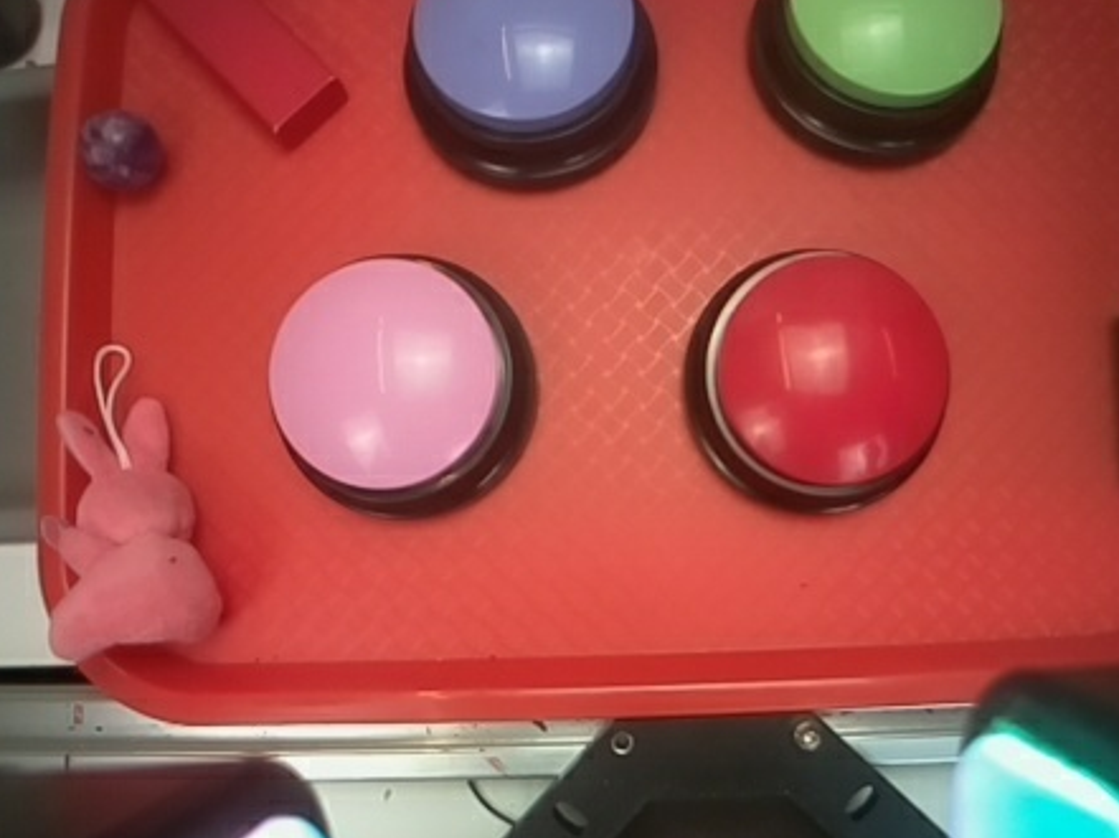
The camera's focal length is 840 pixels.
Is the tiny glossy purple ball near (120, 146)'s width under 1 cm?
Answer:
No.
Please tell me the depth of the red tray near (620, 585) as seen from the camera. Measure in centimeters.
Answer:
28.3 cm.
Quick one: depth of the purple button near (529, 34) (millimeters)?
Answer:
255 mm.
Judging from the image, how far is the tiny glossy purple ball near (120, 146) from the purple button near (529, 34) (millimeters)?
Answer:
139 mm.
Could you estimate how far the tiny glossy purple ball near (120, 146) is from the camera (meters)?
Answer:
0.261 m.
